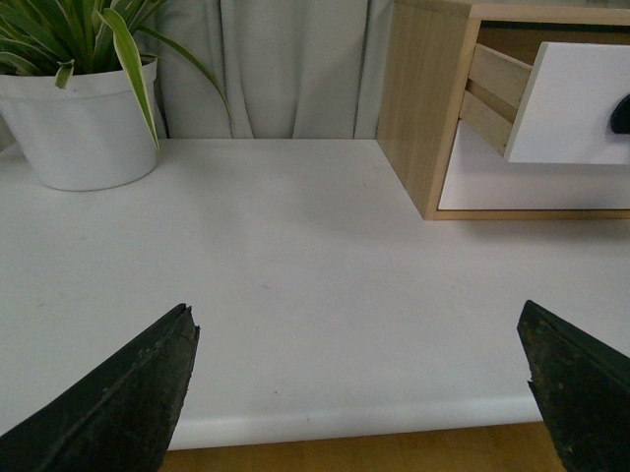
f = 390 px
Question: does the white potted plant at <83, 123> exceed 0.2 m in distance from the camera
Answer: yes

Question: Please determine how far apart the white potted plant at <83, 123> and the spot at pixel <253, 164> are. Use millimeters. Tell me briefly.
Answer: The white potted plant at <83, 123> and the spot at pixel <253, 164> are 216 mm apart.

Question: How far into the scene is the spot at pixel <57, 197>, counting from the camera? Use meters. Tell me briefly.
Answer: The depth of the spot at pixel <57, 197> is 0.459 m.

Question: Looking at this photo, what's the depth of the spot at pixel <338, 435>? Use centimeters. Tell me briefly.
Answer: The distance between the lens and the spot at pixel <338, 435> is 23.4 cm.

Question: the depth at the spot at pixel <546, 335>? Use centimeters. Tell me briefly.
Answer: The spot at pixel <546, 335> appears at a camera distance of 8.7 cm.

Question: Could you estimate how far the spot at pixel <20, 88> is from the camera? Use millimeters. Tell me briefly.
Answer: The spot at pixel <20, 88> sits 380 mm from the camera.

